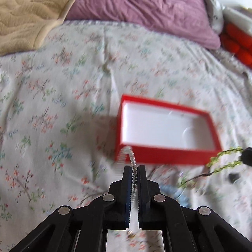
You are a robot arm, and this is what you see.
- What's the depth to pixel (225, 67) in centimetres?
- about 47.6cm
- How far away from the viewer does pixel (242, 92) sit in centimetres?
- about 39.2cm
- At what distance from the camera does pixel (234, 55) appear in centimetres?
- about 58.8cm
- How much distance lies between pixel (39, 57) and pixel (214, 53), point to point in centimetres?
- about 78.3cm
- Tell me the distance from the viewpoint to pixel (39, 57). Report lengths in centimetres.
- about 30.8cm
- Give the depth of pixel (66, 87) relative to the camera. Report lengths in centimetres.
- about 27.3cm
